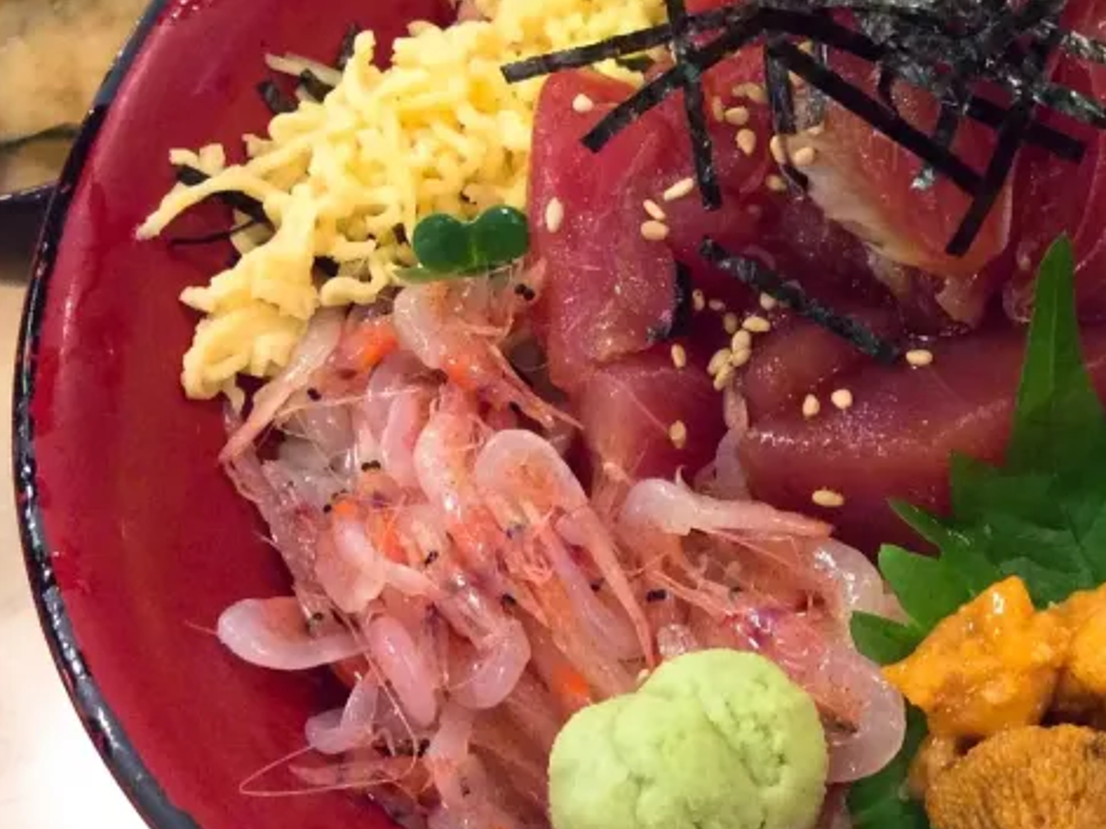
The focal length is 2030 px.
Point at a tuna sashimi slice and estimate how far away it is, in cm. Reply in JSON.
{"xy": [940, 421], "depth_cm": 20.2}
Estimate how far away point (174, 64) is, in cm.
22.7
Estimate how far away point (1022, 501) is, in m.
0.201
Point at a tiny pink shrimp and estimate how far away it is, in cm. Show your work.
Pixel: (560, 550)
Edge pixels: (494, 435), (623, 661)
Size in pixels = sqrt((623 - 494)^2 + (661 - 435)^2) = 260 px
Actual size: about 2.6 cm
Depth = focal length * actual size / size in pixels = 2030 * 2.6 / 260 = 20.3 cm
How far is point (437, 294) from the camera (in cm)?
22.0
